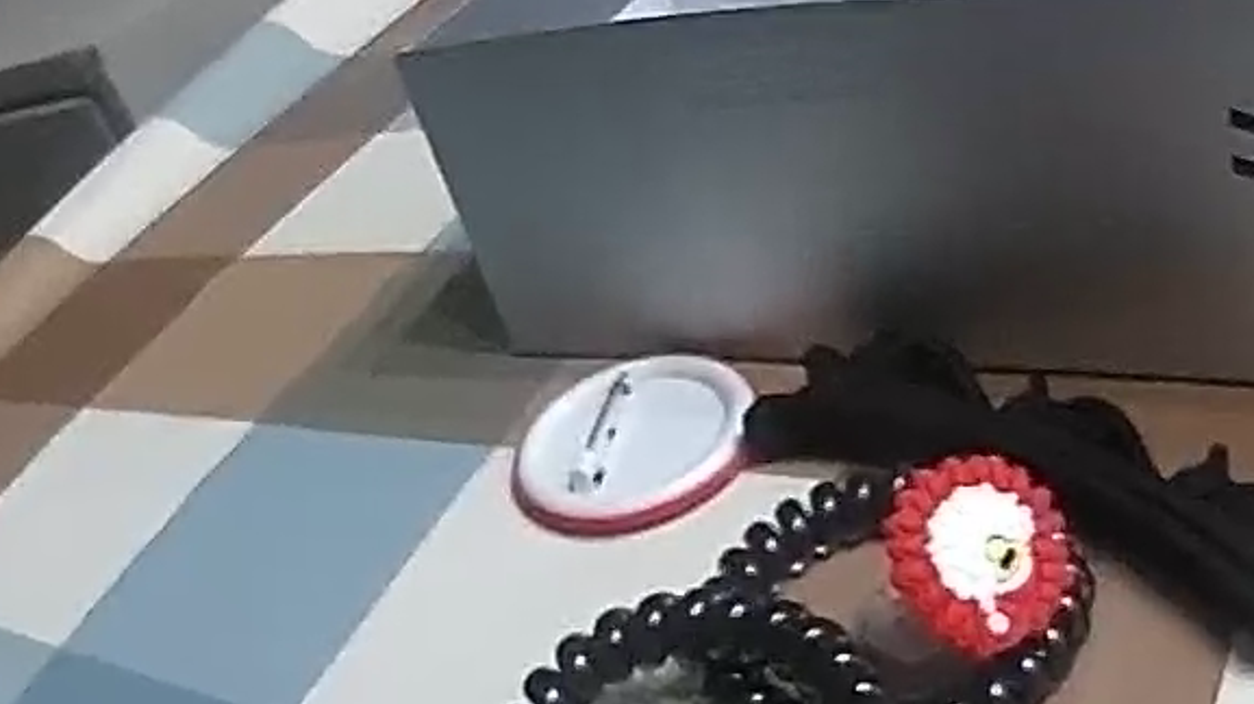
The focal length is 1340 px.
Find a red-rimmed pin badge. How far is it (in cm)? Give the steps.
Location: (633, 433)
Edges: (511, 487), (750, 407)
Size in pixels = sqrt((750 - 511)^2 + (487 - 407)^2) = 252 px
True size ≈ 4.0 cm
Distance from the camera = focal length * true size / size in pixels = 1340 * 4.0 / 252 = 21.3 cm
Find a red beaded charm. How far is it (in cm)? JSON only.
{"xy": [979, 550], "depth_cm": 14.9}
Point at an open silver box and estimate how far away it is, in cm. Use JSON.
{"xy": [996, 237], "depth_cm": 19.0}
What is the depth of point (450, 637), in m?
0.197
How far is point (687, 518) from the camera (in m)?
0.203
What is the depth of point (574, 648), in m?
0.166
